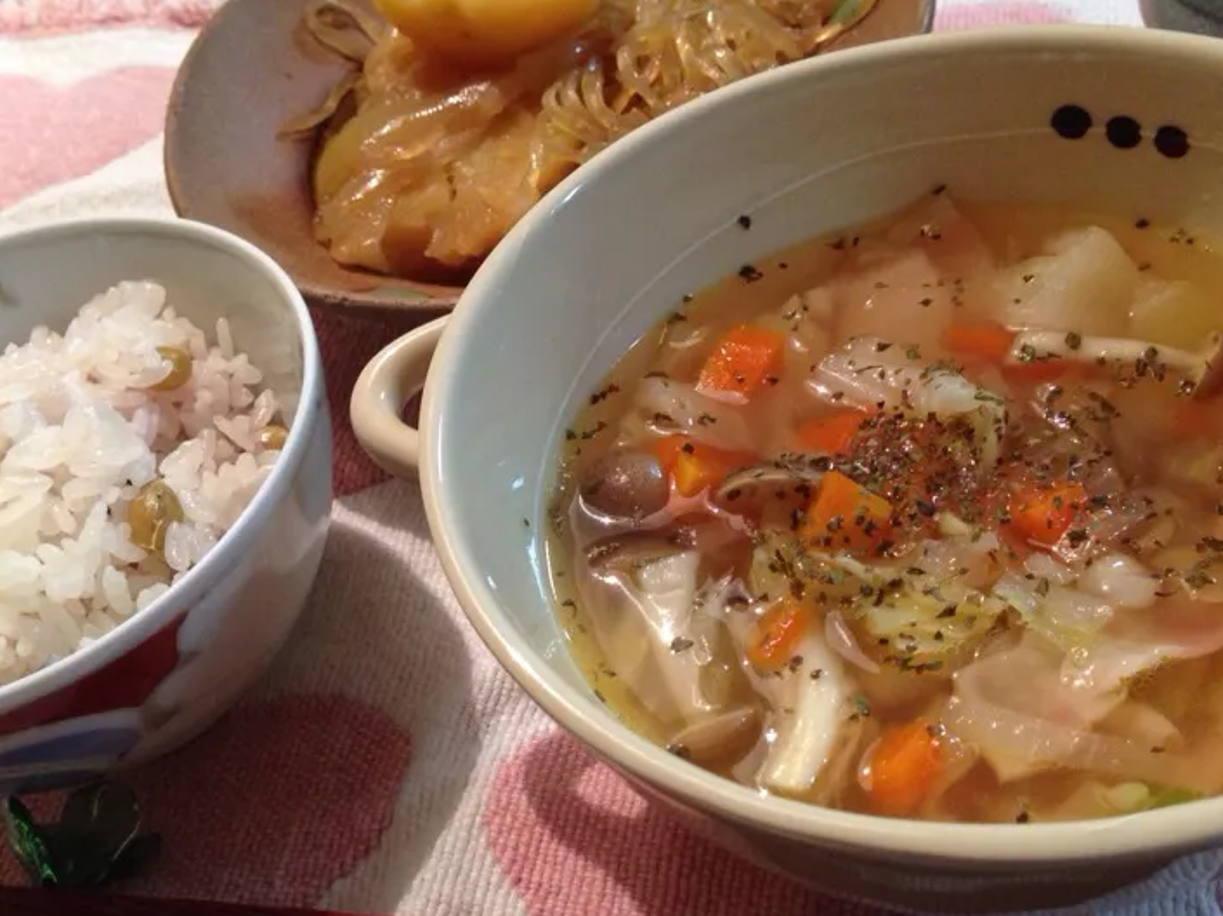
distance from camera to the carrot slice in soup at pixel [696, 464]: 0.34m
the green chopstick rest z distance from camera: 0.33m
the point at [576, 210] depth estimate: 0.32m
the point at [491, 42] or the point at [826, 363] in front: The point at [826, 363]
